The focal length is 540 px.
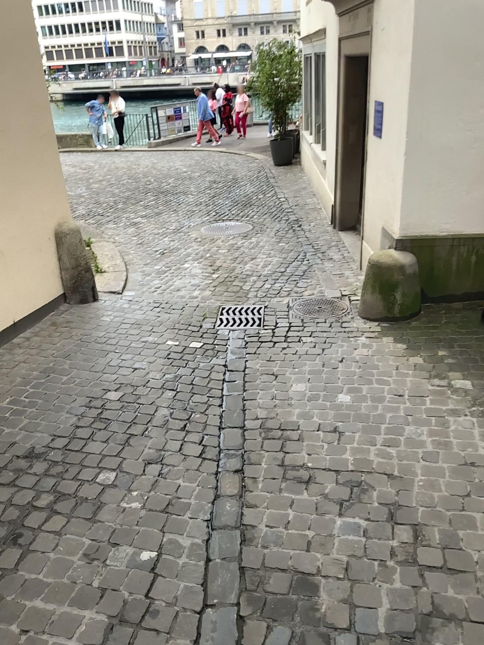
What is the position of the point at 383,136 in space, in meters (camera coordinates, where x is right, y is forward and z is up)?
(1.19, 4.48, 1.50)

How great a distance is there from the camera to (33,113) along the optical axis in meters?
3.93

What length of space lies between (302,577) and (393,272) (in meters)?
2.61

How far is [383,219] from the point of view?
15.1 ft

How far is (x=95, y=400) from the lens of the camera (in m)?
3.11

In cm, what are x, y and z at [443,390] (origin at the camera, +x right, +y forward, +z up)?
(114, 301, -42)

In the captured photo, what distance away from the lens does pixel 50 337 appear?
3.97m

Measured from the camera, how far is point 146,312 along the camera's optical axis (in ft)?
14.6

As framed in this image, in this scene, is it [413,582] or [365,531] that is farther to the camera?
[365,531]

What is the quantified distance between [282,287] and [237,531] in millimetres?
3073

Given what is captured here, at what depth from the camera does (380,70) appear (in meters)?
4.45

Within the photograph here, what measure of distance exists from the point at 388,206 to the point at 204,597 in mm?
3518

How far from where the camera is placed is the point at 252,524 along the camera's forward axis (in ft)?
7.15

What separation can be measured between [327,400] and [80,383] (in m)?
1.51

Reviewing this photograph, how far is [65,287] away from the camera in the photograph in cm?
454

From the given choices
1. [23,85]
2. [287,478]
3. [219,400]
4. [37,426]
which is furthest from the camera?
[23,85]

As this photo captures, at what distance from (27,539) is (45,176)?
2932 mm

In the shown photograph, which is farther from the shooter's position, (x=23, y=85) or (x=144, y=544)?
(x=23, y=85)

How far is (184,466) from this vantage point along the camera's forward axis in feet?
8.36

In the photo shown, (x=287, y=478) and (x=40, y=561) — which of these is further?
(x=287, y=478)

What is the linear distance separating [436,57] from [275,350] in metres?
2.22

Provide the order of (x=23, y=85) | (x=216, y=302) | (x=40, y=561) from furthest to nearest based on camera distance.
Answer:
1. (x=216, y=302)
2. (x=23, y=85)
3. (x=40, y=561)

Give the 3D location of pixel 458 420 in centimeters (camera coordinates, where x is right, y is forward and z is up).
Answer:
(110, 272, -53)
